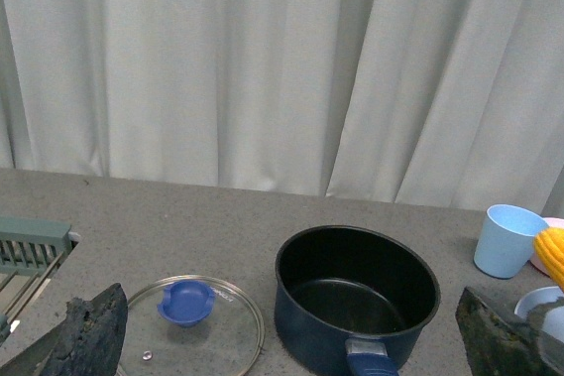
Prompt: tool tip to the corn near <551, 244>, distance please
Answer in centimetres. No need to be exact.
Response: 40 cm

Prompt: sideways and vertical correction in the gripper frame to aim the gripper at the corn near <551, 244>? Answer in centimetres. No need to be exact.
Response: right: 28 cm; down: 14 cm

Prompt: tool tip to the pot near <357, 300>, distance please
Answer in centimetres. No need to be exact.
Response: 41 cm

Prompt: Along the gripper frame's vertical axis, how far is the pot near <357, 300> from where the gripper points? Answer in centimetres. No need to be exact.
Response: down: 26 cm

